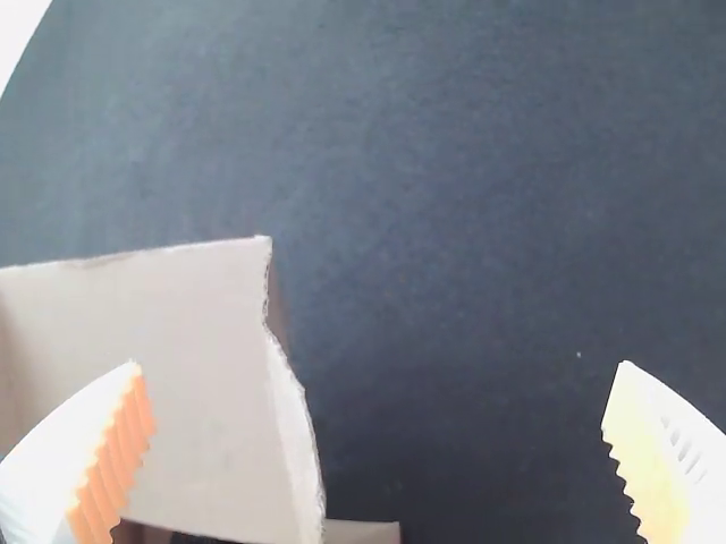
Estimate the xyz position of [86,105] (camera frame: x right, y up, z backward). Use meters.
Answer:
(-0.243, 0.154, -0.462)

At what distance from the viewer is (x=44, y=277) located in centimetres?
25.0

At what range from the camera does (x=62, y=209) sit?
0.43m

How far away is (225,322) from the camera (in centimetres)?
21.8

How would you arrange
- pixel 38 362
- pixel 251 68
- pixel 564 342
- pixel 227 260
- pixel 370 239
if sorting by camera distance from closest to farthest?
pixel 227 260, pixel 38 362, pixel 564 342, pixel 370 239, pixel 251 68

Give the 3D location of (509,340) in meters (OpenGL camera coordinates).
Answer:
(0.072, -0.029, -0.321)

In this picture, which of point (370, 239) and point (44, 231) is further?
point (44, 231)

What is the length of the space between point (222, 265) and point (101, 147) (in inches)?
11.57

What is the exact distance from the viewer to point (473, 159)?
0.36 m

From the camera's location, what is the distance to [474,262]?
1.112 feet

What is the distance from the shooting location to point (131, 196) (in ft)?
1.37

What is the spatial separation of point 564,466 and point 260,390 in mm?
167

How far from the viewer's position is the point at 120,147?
43.5cm

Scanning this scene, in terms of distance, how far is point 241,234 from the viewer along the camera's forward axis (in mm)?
385

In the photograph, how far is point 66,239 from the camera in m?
0.42

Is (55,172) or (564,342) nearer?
(564,342)

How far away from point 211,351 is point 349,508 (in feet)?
0.47

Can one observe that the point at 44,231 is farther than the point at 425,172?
Yes

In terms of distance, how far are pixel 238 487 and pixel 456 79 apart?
279 mm

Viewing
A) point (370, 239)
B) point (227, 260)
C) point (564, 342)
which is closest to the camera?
point (227, 260)

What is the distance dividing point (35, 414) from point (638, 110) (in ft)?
1.23

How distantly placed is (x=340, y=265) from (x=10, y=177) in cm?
33.6

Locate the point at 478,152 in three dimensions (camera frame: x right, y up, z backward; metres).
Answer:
(0.063, 0.079, -0.358)
